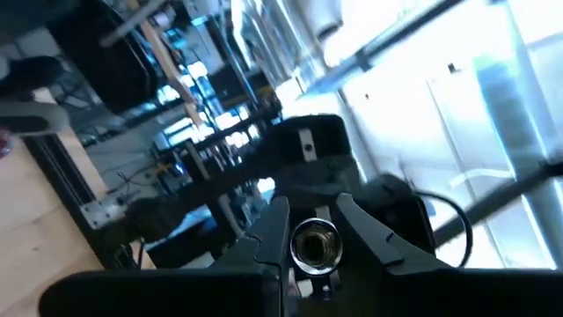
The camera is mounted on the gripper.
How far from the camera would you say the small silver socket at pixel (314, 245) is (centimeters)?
8.9 centimeters
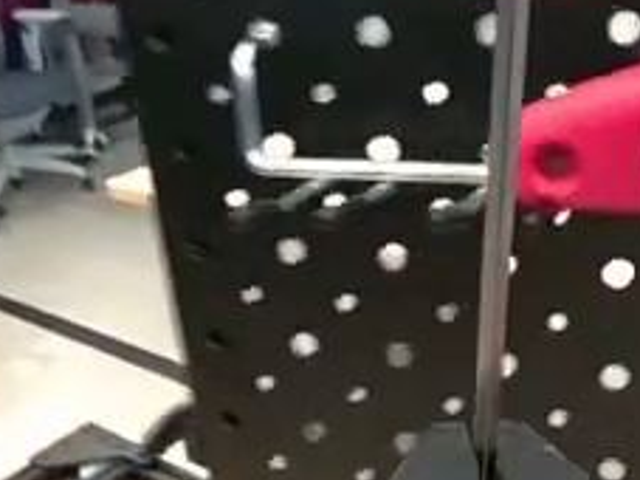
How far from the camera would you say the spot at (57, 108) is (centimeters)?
420.8 centimeters
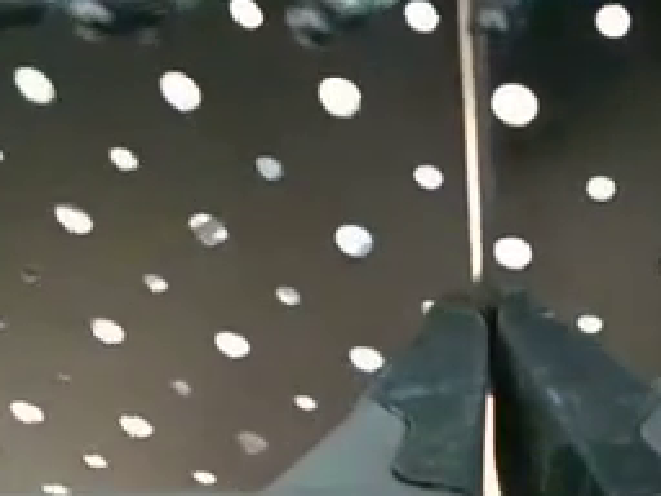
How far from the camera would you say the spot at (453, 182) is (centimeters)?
12.3 centimeters
